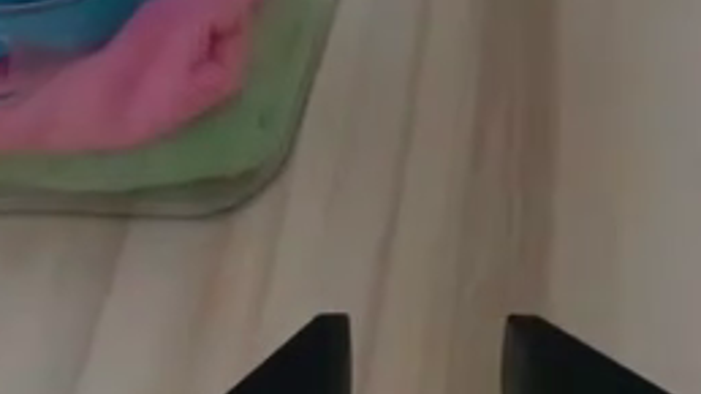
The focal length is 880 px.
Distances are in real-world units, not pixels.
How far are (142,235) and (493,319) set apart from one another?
12.7 cm

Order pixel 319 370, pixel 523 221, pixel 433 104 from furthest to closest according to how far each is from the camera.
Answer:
pixel 433 104, pixel 523 221, pixel 319 370

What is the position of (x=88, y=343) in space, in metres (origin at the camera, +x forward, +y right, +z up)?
(0.283, -0.084, -0.047)

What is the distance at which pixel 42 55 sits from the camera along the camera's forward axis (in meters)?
0.279

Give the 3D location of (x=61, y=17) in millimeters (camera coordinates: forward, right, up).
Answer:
(269, -88, 55)

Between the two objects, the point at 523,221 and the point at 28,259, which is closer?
the point at 523,221

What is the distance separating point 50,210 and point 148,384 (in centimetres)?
9.1

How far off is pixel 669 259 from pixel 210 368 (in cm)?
13.8

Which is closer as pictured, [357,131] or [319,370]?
[319,370]

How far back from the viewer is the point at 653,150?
269 mm

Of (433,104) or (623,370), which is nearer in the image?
(623,370)

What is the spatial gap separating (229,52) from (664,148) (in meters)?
0.139

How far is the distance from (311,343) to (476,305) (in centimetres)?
16.4

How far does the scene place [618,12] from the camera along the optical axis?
307mm

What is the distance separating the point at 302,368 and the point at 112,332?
21.0 centimetres

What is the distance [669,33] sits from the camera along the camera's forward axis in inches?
11.60

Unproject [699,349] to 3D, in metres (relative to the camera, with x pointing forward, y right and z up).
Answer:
(0.228, 0.092, -0.040)

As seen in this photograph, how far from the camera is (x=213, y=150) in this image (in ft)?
1.000

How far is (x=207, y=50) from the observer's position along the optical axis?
0.276 meters

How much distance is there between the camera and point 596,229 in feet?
0.847

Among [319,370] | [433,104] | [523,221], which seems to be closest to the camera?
[319,370]

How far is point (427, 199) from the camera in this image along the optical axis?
28.1cm

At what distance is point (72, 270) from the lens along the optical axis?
0.303 meters
